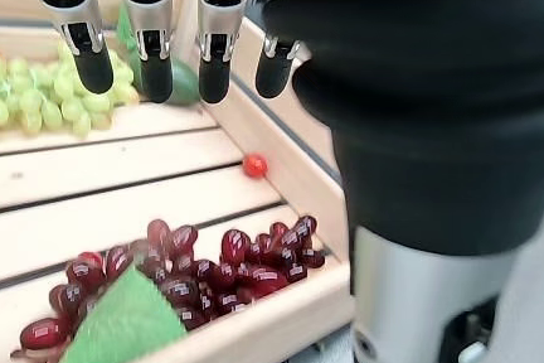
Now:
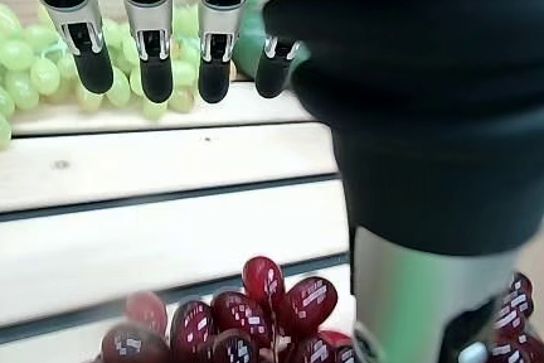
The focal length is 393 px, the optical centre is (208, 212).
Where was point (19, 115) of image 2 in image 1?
out of view
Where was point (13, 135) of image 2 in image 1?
out of view
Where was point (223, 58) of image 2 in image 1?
on the gripper
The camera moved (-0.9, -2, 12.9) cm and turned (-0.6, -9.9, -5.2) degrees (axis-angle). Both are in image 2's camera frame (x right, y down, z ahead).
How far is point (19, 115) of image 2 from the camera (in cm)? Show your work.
In image 1: out of view, so can't triangulate
Depth ≈ 29.4 cm
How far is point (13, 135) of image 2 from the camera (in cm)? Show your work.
In image 1: out of view, so can't triangulate
Depth ≈ 28.6 cm
